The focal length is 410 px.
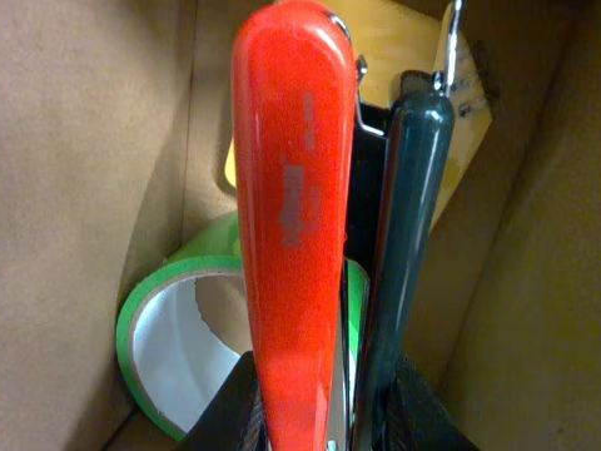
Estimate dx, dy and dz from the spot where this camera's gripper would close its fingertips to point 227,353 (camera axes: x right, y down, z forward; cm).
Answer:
(-4.0, 2.7, 10.0)

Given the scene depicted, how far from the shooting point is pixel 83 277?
4.84 inches

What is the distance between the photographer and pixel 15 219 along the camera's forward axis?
3.72 inches

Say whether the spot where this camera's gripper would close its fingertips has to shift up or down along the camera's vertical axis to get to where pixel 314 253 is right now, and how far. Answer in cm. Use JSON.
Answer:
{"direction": "up", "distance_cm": 3.0}

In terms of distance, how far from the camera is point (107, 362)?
14.6 cm

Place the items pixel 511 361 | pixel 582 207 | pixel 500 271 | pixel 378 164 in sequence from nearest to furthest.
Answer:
pixel 378 164 → pixel 582 207 → pixel 511 361 → pixel 500 271

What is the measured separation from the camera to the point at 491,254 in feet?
0.514

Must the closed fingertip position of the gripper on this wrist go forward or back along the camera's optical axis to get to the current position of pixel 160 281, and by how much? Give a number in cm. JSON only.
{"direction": "forward", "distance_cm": 3.8}

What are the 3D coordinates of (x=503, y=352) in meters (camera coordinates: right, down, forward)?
(0.065, 0.040, 0.124)

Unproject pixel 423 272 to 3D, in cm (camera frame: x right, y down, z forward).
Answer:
(5.2, 2.0, 16.7)

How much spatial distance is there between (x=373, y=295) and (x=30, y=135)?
8.2 cm

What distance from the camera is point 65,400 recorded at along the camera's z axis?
0.128 metres

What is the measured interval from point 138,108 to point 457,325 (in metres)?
0.150

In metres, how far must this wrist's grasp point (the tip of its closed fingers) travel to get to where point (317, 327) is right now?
0.034

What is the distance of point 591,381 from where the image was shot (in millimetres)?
79

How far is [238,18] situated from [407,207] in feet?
0.395

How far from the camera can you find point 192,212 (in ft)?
0.583

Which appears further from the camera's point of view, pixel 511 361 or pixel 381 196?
pixel 511 361

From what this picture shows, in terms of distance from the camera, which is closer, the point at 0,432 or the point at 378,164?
the point at 378,164

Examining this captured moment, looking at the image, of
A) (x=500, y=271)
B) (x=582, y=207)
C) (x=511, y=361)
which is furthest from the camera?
(x=500, y=271)

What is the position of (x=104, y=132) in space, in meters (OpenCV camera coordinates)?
(-0.055, -0.026, 0.117)

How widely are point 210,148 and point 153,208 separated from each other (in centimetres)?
3.3

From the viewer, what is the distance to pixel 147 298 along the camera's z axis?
5.36 inches

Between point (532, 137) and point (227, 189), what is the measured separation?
0.390ft

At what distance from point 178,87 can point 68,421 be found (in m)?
0.117

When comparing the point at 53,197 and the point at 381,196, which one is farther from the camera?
the point at 53,197

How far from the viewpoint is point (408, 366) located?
7.9 cm
